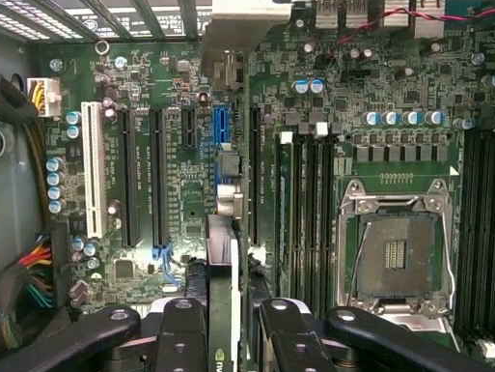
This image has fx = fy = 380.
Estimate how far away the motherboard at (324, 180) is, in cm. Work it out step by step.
Real span ≈ 27.7 cm
Edges: (50, 179), (475, 181)
Span in pixels = √((475 - 50)² + (181 - 179)²) = 425 px
Depth = focal length · real span / span in pixels = 380 · 27.7 / 425 = 24.8 cm
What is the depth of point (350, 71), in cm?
23.4
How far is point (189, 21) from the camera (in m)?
0.201
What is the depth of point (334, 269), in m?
0.254
